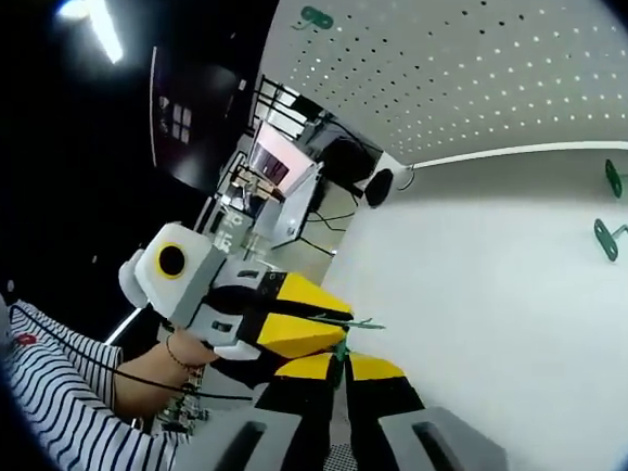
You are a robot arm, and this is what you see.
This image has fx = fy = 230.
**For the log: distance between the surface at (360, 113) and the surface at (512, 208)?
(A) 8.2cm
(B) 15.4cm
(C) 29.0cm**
C

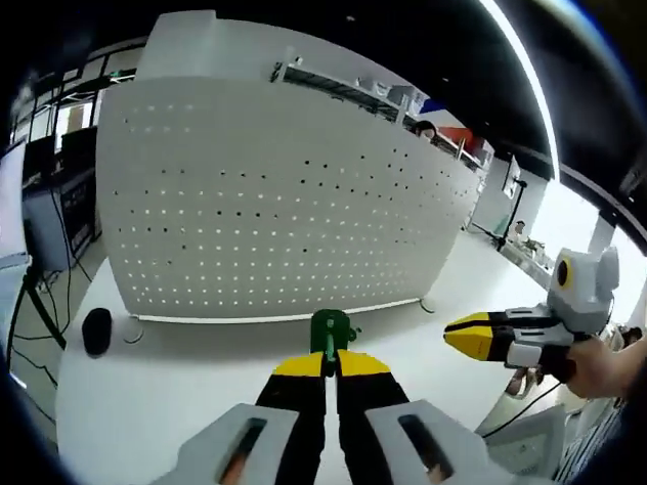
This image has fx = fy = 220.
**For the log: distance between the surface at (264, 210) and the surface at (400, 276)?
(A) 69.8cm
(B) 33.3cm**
B

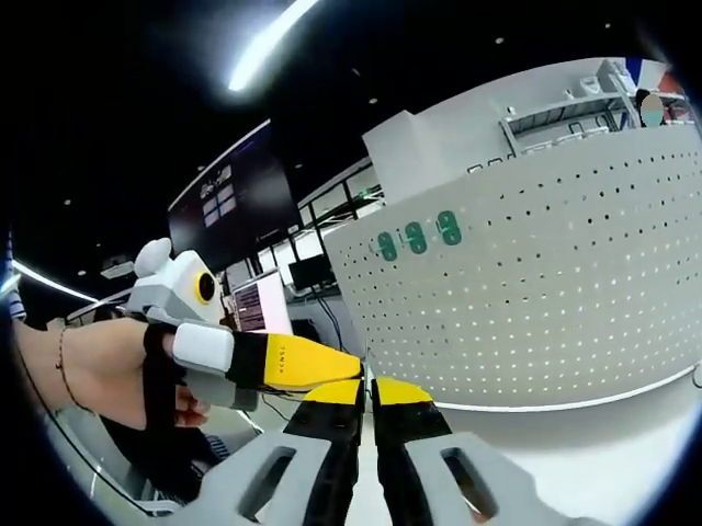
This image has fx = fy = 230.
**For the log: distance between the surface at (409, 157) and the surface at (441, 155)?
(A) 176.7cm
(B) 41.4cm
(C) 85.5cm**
B

